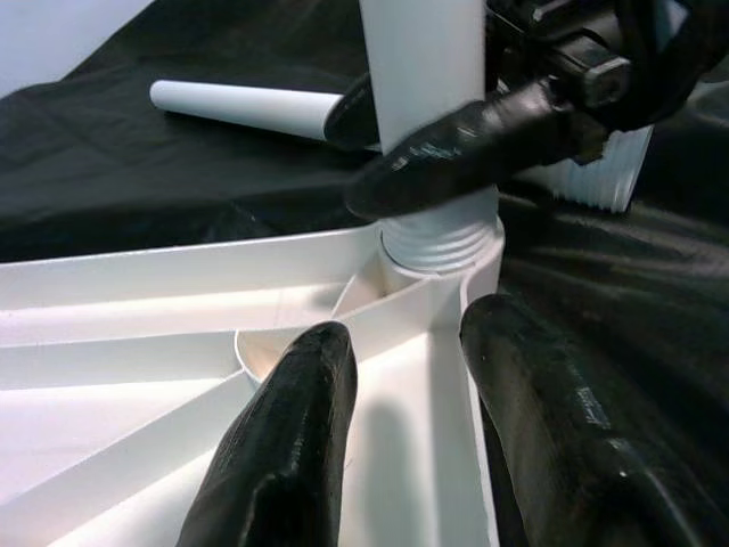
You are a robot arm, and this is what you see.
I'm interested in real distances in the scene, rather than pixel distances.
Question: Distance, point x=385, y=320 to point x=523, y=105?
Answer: About 87 millimetres

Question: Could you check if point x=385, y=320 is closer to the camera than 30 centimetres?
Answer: Yep

